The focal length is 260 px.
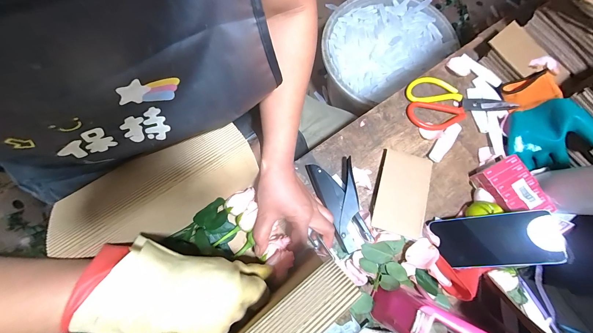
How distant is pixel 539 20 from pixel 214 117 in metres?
0.626

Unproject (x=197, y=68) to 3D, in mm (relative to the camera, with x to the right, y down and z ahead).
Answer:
(-86, -86, 225)

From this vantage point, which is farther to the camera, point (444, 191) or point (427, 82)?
point (427, 82)

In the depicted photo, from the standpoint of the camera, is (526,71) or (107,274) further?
(526,71)

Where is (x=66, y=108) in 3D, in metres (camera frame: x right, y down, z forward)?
(-0.152, -0.038, 0.170)

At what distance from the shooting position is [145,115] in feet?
0.751

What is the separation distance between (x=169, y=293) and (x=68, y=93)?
0.177 metres

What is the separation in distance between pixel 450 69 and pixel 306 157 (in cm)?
34.3

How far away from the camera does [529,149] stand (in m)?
0.459

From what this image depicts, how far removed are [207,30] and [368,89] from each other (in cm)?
89.9

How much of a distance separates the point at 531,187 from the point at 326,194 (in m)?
0.333

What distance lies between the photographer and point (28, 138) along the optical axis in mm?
179

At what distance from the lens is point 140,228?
271 mm

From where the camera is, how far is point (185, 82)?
0.746 ft

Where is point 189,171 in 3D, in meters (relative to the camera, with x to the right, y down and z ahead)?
(-0.113, 0.005, 0.273)

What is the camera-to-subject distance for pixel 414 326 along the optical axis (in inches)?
12.19

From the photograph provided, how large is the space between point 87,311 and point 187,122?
0.597 ft

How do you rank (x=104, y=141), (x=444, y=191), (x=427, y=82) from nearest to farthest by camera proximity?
(x=104, y=141), (x=444, y=191), (x=427, y=82)

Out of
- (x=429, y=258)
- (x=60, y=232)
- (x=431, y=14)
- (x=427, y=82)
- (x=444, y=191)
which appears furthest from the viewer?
(x=431, y=14)

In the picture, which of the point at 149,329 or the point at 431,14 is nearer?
the point at 149,329

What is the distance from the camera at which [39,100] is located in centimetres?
15.3

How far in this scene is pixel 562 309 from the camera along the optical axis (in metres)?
0.375

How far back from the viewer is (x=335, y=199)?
1.377ft
